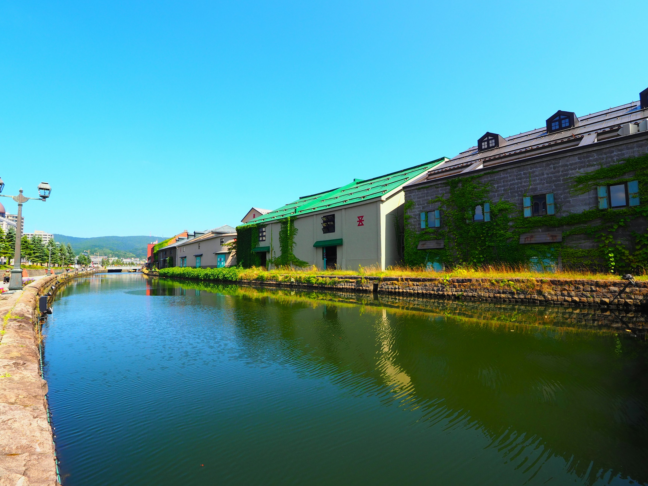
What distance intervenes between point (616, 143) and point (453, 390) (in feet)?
53.7

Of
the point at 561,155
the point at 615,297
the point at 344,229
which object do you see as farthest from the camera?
the point at 344,229

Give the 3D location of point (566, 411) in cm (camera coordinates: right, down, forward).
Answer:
(320, 222, 434)

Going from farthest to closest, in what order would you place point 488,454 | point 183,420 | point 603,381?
1. point 603,381
2. point 183,420
3. point 488,454

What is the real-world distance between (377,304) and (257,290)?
12.5 metres

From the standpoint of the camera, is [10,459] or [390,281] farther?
[390,281]

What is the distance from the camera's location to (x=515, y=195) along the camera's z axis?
60.1 feet

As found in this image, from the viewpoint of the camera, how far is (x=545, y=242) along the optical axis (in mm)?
16767

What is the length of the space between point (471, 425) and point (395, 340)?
417cm

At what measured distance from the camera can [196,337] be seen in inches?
359

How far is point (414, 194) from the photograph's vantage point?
23215 mm

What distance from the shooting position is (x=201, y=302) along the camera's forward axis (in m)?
17.6

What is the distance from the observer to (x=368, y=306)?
1466cm

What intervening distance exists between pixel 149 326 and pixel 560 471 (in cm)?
1086

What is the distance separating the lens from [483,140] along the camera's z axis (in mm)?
24232

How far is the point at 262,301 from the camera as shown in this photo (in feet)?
57.6

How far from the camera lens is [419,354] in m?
7.06

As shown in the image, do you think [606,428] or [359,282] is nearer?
[606,428]

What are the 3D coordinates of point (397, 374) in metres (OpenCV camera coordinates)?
(1.31, 2.34, 5.95)

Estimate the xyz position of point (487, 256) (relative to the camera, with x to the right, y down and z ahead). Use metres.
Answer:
(9.39, 0.76, 19.04)

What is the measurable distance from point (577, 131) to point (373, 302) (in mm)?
16045

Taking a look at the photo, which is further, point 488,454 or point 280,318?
point 280,318

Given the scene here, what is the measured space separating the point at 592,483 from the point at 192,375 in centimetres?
574
